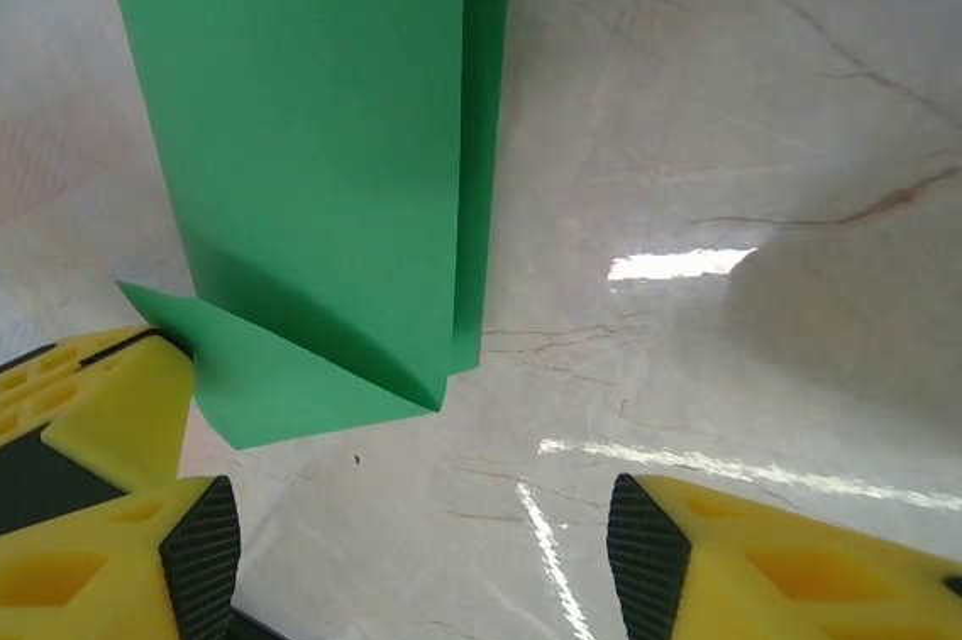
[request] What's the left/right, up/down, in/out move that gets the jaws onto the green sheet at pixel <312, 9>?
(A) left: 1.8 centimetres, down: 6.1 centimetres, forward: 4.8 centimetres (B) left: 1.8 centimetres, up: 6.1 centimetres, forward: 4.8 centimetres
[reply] B
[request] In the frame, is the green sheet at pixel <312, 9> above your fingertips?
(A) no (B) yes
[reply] B
